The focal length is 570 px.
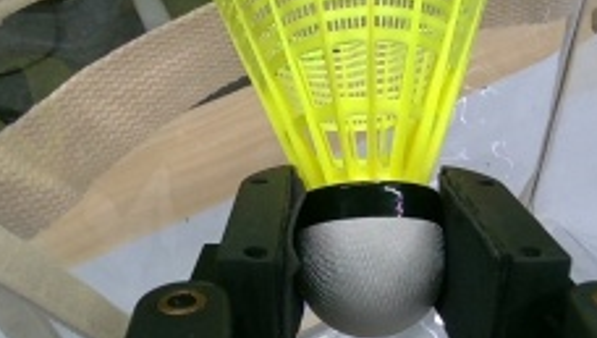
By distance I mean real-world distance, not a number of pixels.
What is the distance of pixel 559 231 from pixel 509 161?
51 mm

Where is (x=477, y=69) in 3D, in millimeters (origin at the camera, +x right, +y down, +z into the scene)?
(114, -63, 360)

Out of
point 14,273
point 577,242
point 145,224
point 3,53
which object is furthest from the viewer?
point 145,224

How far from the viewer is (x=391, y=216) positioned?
8.3 cm

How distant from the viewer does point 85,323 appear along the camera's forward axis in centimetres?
12.6

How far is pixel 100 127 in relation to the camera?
0.158 meters

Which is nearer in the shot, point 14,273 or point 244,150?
point 14,273

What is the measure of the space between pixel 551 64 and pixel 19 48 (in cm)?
31.4

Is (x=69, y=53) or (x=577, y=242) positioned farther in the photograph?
(x=577, y=242)

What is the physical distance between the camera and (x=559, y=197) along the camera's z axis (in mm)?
296

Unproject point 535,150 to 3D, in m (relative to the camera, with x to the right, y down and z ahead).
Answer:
(0.134, -0.010, 0.316)

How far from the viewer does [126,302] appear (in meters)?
0.288

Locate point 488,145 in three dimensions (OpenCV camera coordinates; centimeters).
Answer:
(10.9, -1.3, 32.2)

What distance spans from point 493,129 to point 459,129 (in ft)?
0.066

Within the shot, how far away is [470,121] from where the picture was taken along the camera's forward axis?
333 mm

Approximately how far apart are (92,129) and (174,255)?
15.7cm

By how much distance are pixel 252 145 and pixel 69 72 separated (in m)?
0.196

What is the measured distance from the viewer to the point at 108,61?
0.158 meters

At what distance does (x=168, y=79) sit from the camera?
0.169m

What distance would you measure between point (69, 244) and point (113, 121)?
0.579ft

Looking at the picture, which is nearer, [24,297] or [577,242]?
[24,297]

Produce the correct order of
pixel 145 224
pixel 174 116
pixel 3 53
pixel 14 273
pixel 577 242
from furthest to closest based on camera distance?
pixel 145 224, pixel 577 242, pixel 174 116, pixel 3 53, pixel 14 273

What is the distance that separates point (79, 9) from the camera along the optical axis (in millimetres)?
149
